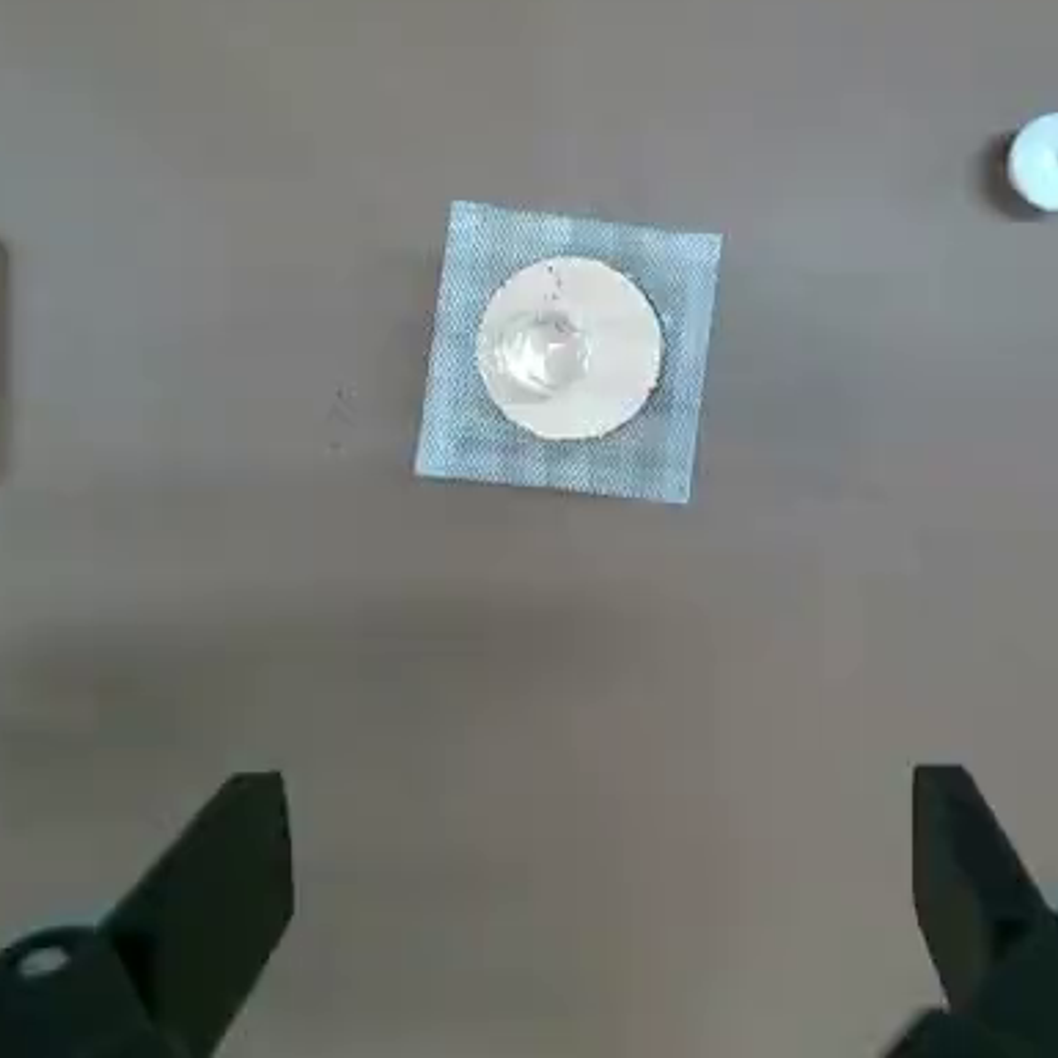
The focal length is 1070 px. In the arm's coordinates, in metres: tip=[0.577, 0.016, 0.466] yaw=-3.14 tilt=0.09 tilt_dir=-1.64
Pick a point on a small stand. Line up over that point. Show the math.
Small stand: at (570, 347)
Spot straight below the gripper: (648, 503)
Offset right in the image ≈ -0.035 m
Offset up in the image ≈ 0.072 m
Image right, in the arm's axes = (cos(yaw), sin(yaw)) = (cos(-3.14), sin(-3.14)) = (-1.000, -0.002)
Image up, in the arm's axes = (-sin(yaw), cos(yaw)) = (0.002, -1.000)
Move = offset right × image right + offset up × image up = -0.035 × (-1.000, -0.002) + 0.072 × (0.002, -1.000) = (0.035, -0.072) m
Goal = tip + move = (0.577, 0.016) + (0.035, -0.072) = (0.612, -0.056) m
Distance to move = √(0.035² + (-0.072)²) = 0.080 m
Lined up before the move (within 0.02 m)? 0.080 ≥ 0.02, so no
